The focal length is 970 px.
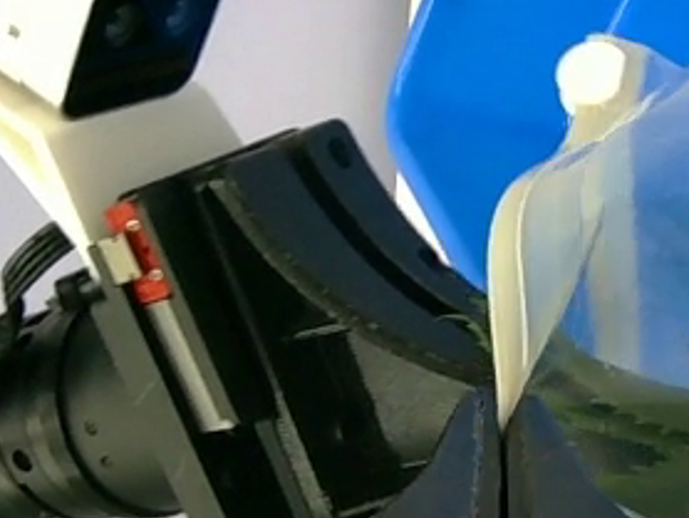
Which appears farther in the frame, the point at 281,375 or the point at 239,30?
the point at 239,30

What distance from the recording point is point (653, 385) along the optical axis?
15.3cm

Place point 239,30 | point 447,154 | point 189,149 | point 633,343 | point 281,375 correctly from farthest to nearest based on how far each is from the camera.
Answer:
point 239,30 > point 447,154 > point 189,149 > point 281,375 > point 633,343

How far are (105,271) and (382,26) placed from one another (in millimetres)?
853

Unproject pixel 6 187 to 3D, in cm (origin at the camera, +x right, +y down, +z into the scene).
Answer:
(-27.0, -5.8, 84.8)

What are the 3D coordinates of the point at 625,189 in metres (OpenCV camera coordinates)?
(0.049, -0.012, 0.167)

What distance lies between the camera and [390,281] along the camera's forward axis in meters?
0.20

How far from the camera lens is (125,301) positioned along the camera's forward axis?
19.4 cm

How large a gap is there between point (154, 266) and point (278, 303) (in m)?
0.02

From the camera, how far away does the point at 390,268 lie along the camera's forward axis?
205mm

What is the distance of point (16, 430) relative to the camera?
23.4cm

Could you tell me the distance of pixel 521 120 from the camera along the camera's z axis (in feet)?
2.15

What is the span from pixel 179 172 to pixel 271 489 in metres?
0.07

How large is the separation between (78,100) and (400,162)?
422 mm

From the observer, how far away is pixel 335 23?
38.89 inches

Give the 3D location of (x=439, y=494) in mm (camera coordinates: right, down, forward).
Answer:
(10, 25, 100)

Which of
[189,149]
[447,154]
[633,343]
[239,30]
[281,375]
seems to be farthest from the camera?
[239,30]

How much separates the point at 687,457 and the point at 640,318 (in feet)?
0.08

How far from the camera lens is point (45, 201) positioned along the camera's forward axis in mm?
202

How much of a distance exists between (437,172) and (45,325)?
378 mm

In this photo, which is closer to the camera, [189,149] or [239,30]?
[189,149]

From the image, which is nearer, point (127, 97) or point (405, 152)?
point (127, 97)

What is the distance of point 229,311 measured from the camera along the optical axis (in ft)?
0.64
